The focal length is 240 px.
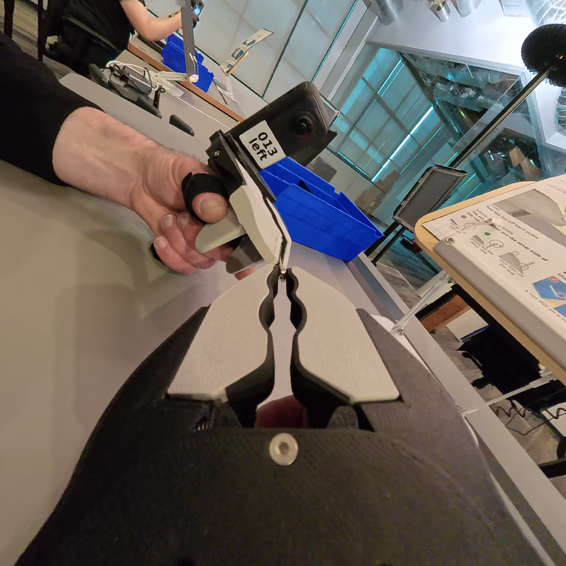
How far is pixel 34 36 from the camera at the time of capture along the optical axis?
2.243 m

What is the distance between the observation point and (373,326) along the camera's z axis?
8.7 cm

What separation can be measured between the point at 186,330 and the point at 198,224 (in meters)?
0.134

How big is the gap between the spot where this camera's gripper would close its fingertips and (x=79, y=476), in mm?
115

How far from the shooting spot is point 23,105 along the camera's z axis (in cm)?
20.6

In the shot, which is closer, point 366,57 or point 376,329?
point 376,329

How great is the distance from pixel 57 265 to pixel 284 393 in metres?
0.215

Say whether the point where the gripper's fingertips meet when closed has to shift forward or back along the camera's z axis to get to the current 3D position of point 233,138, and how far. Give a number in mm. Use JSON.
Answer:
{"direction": "forward", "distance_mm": 80}

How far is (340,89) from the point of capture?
4.453 meters

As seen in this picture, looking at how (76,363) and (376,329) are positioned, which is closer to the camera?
(376,329)

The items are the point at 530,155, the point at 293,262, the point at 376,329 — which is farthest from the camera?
the point at 530,155

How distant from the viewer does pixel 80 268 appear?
19.4 cm

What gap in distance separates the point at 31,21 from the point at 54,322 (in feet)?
13.788

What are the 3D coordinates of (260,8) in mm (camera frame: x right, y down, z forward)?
(-340, -4194, 3627)

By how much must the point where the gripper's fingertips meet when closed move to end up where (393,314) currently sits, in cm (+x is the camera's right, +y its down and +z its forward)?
(24.1, 7.7, 37.5)

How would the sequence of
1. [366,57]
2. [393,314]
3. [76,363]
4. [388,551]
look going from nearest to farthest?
1. [388,551]
2. [76,363]
3. [393,314]
4. [366,57]

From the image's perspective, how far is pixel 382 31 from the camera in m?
3.782

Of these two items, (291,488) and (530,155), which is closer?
(291,488)

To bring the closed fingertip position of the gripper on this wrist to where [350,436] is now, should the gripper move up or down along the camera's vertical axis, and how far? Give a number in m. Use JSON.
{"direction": "down", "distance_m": 0.041}

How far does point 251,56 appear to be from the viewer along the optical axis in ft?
13.025

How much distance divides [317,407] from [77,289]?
20.2cm

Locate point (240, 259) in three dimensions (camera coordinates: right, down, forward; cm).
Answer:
(-3.5, -1.9, 19.7)

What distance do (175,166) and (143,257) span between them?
0.097 meters

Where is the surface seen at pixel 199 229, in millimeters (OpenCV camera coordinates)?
(-69, -45, 197)

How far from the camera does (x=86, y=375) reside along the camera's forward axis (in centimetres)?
14.8

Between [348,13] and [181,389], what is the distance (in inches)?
236.65

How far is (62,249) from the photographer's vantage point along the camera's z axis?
0.645 feet
